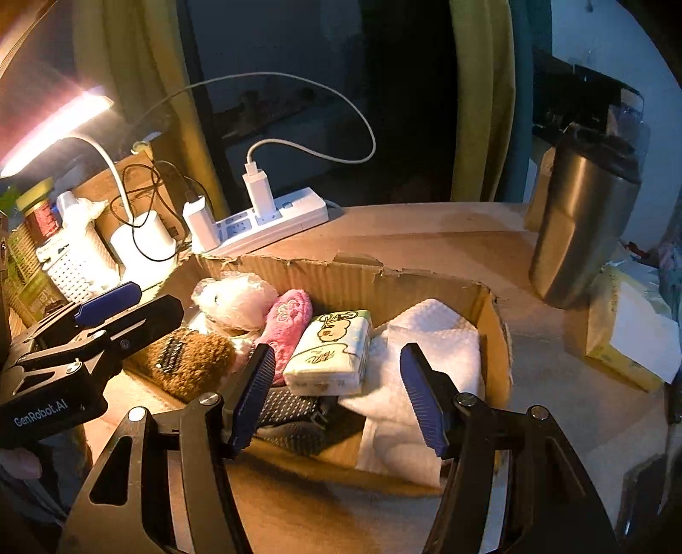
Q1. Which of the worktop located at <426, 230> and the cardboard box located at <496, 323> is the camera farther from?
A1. the worktop

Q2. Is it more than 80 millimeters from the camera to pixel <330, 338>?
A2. yes

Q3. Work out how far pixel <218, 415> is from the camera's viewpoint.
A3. approx. 7.1 centimeters

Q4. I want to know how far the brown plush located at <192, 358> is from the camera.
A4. approx. 15.1 centimeters

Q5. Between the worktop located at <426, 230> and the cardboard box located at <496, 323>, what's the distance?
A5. approx. 19.8 centimeters

